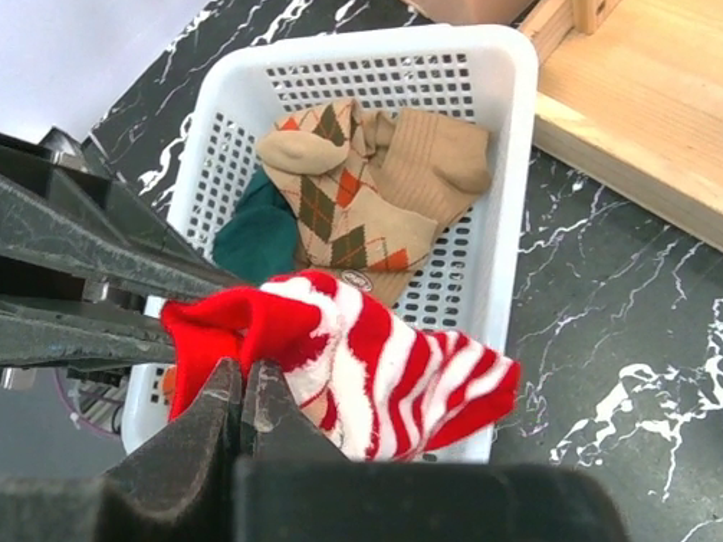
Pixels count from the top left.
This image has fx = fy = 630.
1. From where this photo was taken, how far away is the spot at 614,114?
51.1 cm
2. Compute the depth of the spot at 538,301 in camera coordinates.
49.1 cm
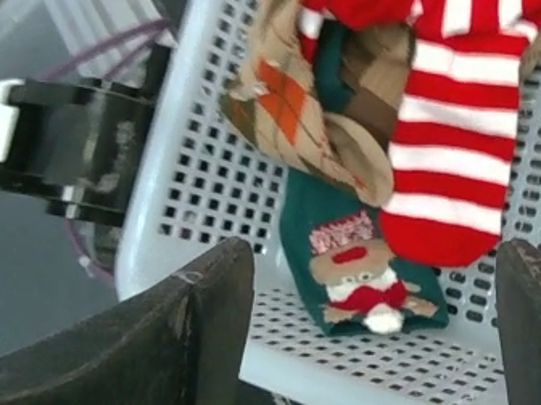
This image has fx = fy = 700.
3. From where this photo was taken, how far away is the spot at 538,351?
9.6 cm
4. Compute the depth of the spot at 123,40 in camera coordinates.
60.5 cm
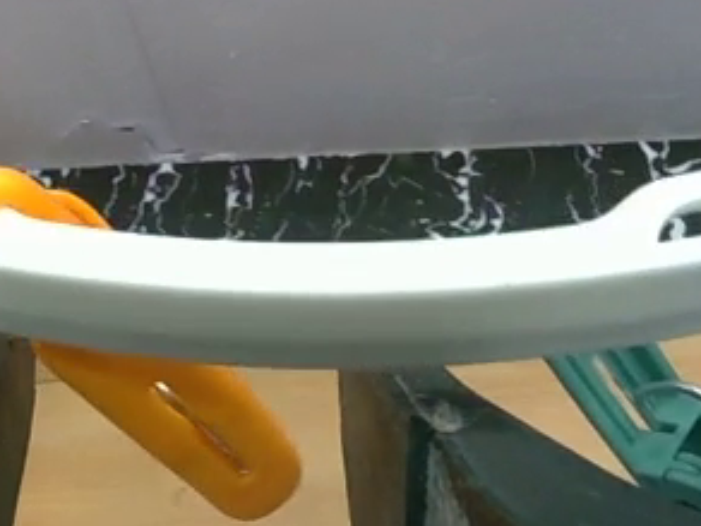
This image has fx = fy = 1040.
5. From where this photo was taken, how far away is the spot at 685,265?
10.0 cm
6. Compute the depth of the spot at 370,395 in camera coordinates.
11.5 cm
